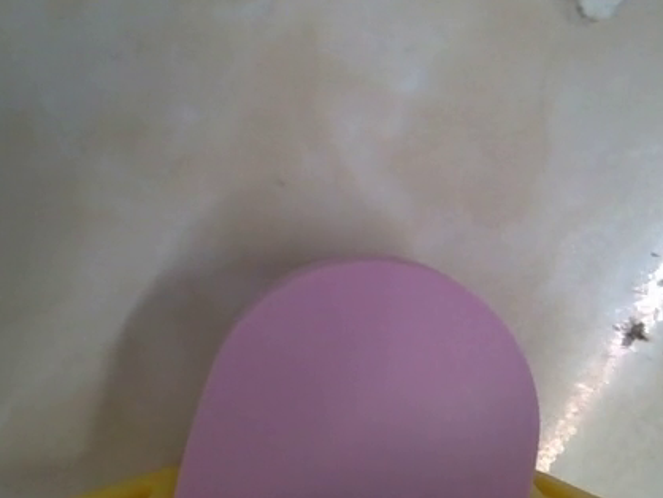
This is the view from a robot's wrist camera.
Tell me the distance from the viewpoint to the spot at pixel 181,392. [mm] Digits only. 94
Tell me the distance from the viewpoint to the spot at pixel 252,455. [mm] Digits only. 68
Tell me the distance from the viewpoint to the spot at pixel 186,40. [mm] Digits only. 93
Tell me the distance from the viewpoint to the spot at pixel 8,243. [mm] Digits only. 93
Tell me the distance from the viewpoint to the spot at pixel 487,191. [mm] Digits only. 95
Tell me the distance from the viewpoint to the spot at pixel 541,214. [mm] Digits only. 95
